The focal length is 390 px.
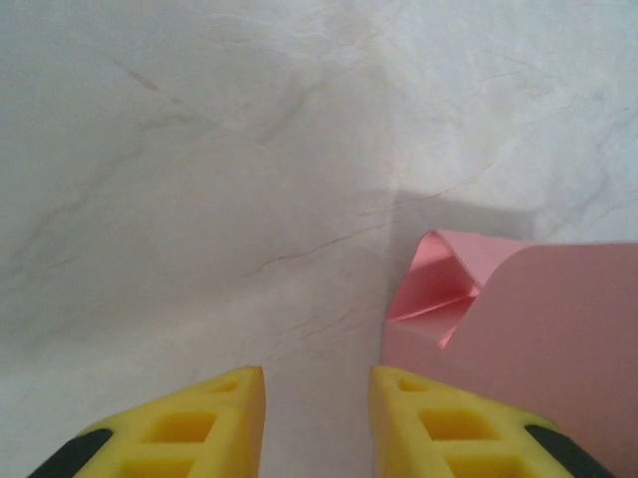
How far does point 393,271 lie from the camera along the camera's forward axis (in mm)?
172

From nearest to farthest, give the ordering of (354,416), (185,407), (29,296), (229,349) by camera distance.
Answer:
(185,407) < (29,296) < (229,349) < (354,416)

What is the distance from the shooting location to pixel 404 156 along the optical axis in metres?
0.176

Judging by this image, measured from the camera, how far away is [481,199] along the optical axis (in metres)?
0.199

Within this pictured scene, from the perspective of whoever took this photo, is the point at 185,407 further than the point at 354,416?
No

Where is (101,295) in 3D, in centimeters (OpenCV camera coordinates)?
(-6.6, 1.7, 12.0)

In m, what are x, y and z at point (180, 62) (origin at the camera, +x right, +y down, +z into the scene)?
(-0.045, -0.061, 0.132)

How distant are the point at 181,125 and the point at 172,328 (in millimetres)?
68

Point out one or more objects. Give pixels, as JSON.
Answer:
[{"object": "paper box", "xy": [538, 339]}]

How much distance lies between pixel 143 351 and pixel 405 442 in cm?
9.5

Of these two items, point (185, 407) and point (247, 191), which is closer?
point (185, 407)

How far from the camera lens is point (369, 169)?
167 mm

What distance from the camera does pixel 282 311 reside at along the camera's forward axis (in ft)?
0.485

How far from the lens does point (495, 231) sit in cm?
20.3

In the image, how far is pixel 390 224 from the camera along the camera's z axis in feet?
0.564

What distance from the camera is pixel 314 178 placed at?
0.509ft

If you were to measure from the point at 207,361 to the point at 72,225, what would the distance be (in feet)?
0.202

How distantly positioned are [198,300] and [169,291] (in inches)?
0.40
